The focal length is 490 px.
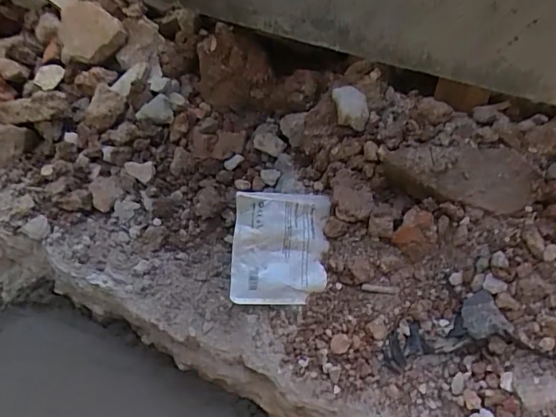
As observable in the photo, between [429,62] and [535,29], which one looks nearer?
[535,29]

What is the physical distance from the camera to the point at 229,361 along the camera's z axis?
0.495 meters

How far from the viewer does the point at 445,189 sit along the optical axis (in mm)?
456

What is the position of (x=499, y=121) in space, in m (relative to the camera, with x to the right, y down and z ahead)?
(0.205, -0.080, 0.456)

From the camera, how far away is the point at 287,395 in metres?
0.464

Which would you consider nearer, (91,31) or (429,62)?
(429,62)

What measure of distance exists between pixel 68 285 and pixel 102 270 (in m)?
0.053

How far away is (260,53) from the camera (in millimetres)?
600

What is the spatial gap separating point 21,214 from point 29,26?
323 millimetres

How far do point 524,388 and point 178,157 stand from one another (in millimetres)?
424

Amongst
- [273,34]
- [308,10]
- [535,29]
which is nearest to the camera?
[535,29]

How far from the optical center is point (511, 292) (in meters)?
0.428

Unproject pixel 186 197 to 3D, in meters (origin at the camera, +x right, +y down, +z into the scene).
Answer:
(-0.107, -0.013, 0.573)

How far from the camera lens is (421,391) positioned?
1.445 ft

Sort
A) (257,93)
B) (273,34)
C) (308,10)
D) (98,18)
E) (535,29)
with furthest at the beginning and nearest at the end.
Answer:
(98,18) → (257,93) → (273,34) → (308,10) → (535,29)

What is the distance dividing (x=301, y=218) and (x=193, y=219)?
5.21 inches

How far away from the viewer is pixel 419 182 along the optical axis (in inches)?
18.24

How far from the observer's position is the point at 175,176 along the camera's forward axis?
22.86 inches

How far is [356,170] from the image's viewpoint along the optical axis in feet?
1.613

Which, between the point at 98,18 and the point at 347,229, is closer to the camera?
the point at 347,229

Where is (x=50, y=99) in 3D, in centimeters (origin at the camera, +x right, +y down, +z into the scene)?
(-28.6, -13.7, 62.3)

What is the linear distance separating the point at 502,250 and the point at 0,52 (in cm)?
72.9

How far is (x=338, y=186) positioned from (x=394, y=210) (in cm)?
6.1
